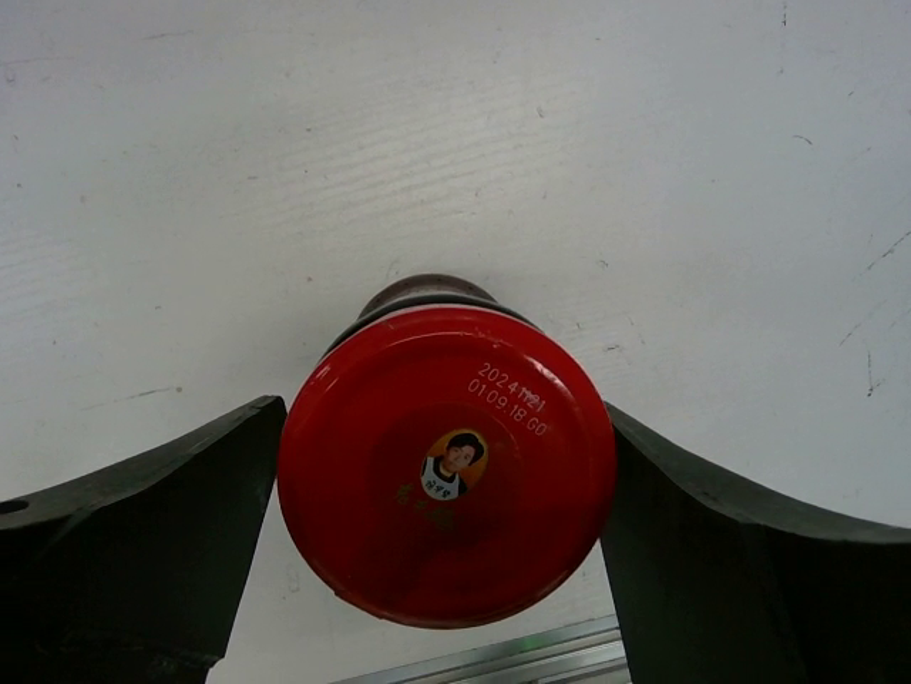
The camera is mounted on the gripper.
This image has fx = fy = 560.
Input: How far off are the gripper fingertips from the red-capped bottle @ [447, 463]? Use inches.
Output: 1.8in
